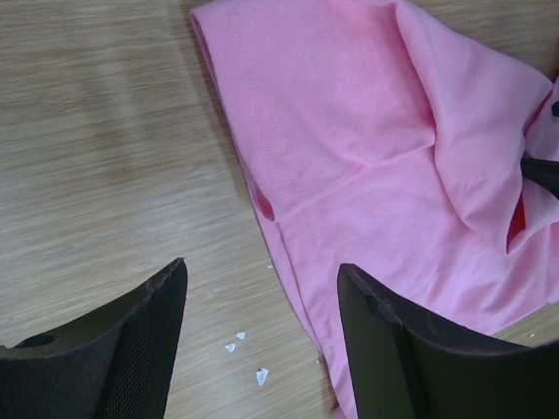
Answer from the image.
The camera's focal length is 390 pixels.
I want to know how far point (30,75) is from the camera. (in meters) Measured from the camera, point (30,75) is 0.152 meters away.
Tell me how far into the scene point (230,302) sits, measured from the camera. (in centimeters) In camera coordinates, point (230,302) has a depth of 23.6 centimeters.
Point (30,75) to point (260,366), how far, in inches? The vector from point (30,75) to point (260,366) has a length of 8.5 inches.
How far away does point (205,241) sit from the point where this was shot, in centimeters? The depth of point (205,241) is 21.3 centimeters.
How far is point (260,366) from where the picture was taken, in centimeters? Relative to the camera, point (260,366) sits at a depth of 26.8 centimeters.
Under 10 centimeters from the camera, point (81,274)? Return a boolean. False
